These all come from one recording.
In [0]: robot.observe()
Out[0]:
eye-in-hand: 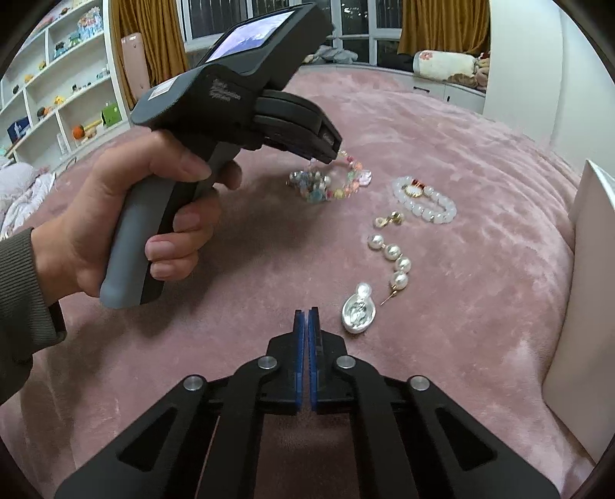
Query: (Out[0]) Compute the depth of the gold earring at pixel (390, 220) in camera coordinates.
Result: about 18.4 centimeters
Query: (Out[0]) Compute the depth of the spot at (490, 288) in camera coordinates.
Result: about 12.4 centimeters
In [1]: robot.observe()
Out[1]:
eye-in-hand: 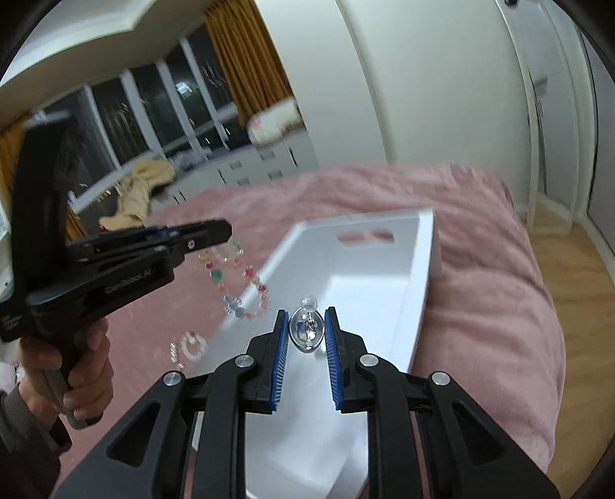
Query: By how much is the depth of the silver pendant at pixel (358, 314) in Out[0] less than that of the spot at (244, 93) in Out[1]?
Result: 171.3 centimeters
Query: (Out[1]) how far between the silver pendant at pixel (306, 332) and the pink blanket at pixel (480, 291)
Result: about 22.8 centimeters
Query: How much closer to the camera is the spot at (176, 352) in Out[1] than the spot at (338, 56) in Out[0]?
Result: 120.0 centimeters
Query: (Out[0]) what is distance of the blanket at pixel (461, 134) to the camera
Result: about 32.7 centimeters
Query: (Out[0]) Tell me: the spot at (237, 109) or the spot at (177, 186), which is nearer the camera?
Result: the spot at (237, 109)
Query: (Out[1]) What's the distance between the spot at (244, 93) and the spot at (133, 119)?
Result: about 141.1 centimeters
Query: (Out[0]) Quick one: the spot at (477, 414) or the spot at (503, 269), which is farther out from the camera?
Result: the spot at (503, 269)
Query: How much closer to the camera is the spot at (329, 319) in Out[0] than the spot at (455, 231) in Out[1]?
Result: 17.1 centimeters
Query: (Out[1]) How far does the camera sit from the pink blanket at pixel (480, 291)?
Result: about 22.0 centimeters
